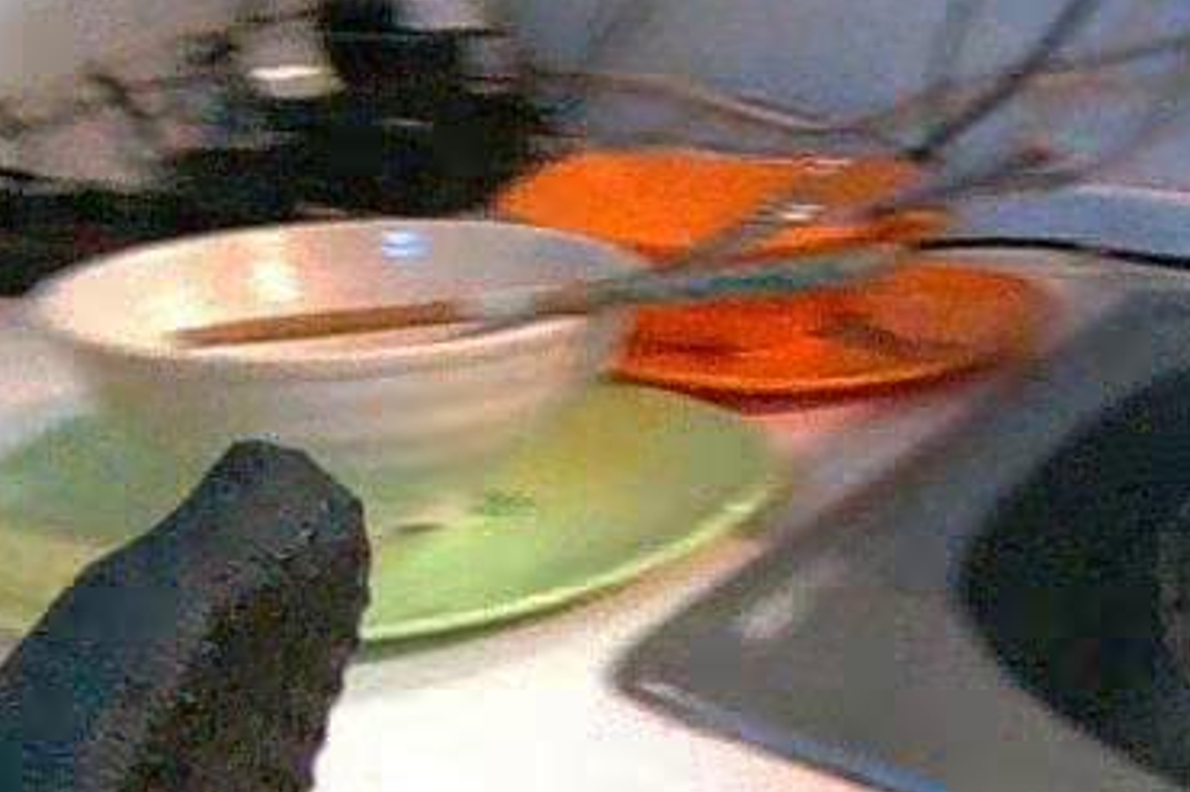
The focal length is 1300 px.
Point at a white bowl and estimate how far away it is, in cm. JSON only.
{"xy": [408, 408], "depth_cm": 30.8}
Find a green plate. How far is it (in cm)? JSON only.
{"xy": [643, 472], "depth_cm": 37.4}
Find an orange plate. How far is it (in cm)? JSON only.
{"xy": [935, 319], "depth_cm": 52.7}
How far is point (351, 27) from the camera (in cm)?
78.2
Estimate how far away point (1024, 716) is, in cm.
27.3
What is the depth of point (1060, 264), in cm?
62.2
